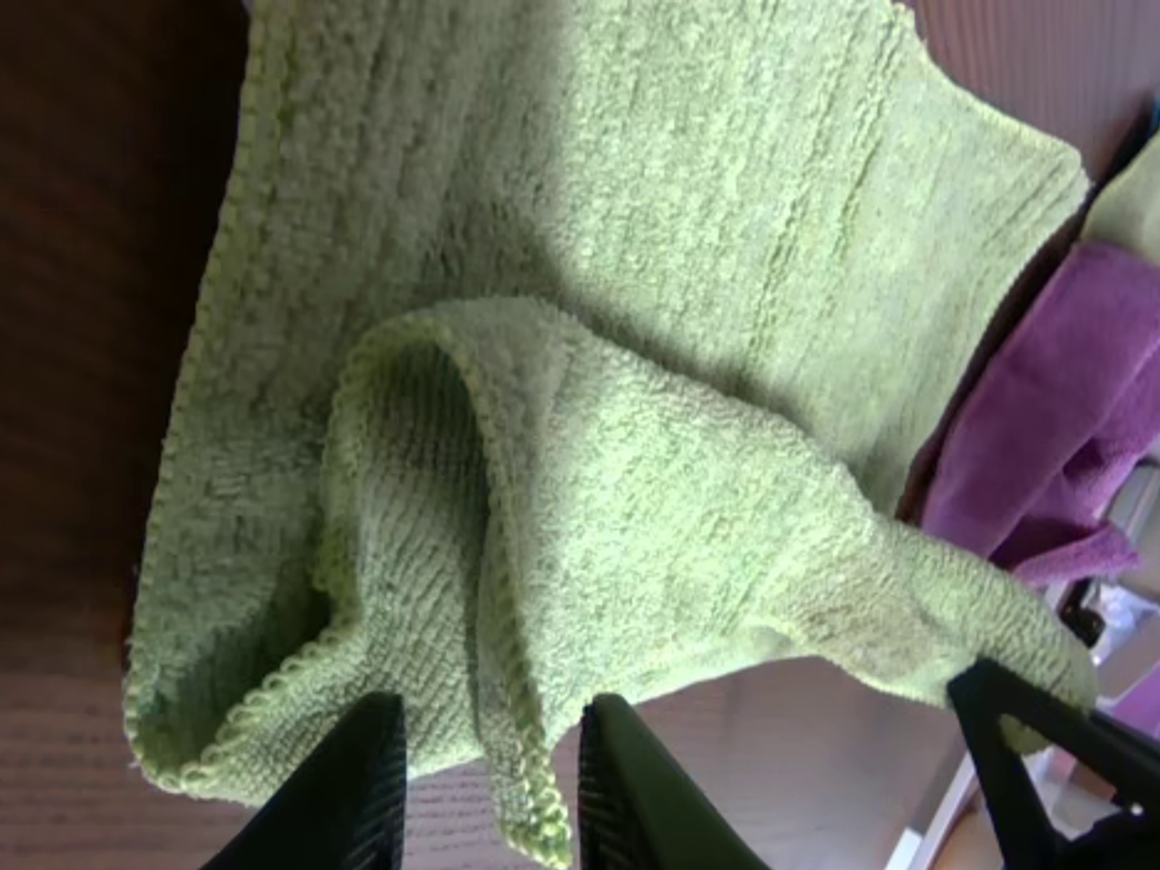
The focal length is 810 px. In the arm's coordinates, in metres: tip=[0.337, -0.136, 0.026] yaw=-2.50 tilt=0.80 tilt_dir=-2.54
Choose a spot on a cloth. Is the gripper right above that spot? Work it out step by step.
Cloth: pixel (1104, 370)
Going straight down, the gripper lands at: (370, 651)
Offset right in the picture ≈ 0.359 m
Offset up in the picture ≈ -0.050 m, after correcting for the viewing angle (in raw pixels, the point is above the landing spot)
Picture right, in the arm's axes = (cos(yaw), sin(yaw)) = (cos(-2.50), sin(-2.50)) = (-0.801, -0.598)
Picture up, in the arm's axes = (-sin(yaw), cos(yaw)) = (0.598, -0.801)
Move = offset right × picture right + offset up × picture up = 0.359 × (-0.801, -0.598) + (-0.050) × (0.598, -0.801) = (-0.317, -0.175) m
New position = tip + move = (0.337, -0.136) + (-0.317, -0.175) = (0.020, -0.311) m
Length of the move = √((-0.317)² + (-0.175)²) = 0.362 m
Lined up (within 0.02 m)? 0.362 ≥ 0.02, so no
